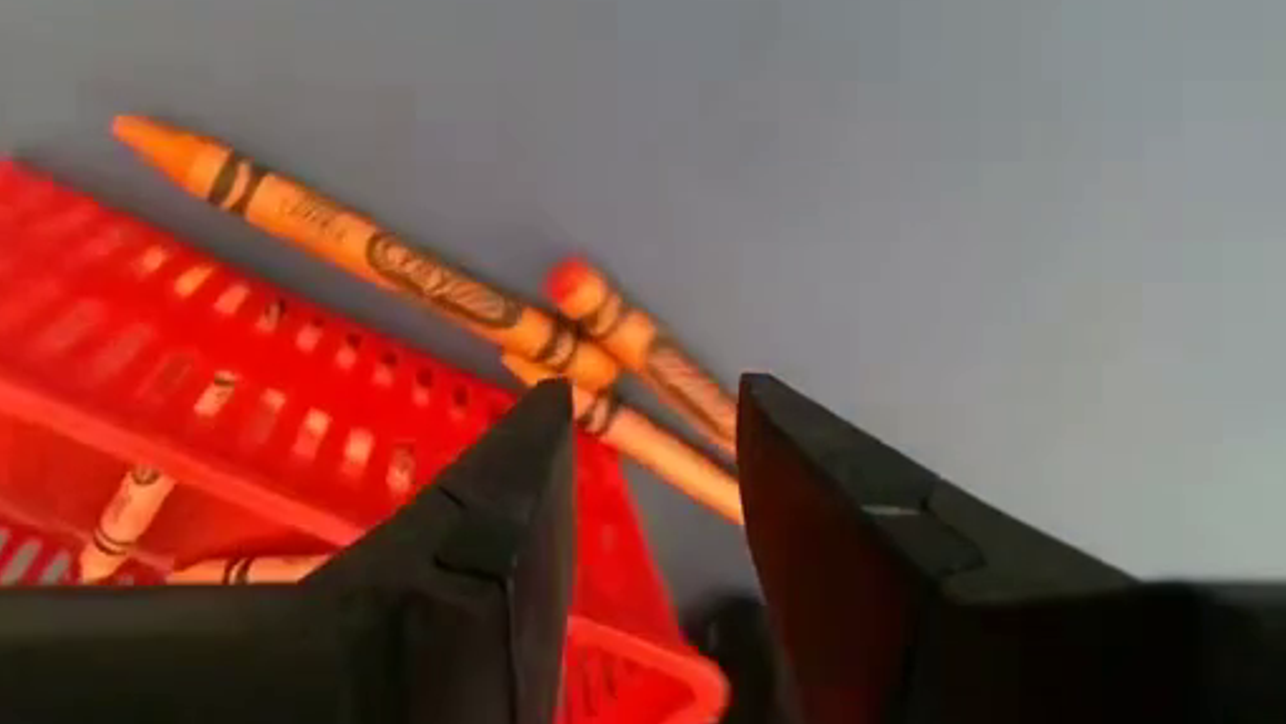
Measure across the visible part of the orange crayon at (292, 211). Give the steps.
True size ≈ 9.3 cm
Endpoints: (113, 121), (616, 373)
Size in the image = √((616 − 113)² + (373 − 121)²) = 563 px
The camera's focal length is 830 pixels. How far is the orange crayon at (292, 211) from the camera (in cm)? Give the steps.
Distance = focal length × true size / size in the image = 830 × 9.3 / 563 = 13.7 cm
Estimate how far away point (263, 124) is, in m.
0.13
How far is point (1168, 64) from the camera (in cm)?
11.8
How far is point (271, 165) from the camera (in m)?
0.14
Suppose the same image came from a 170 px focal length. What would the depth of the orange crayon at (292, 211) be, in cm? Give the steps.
Distance = focal length × true size / size in the image = 170 × 9.3 / 563 = 2.8 cm
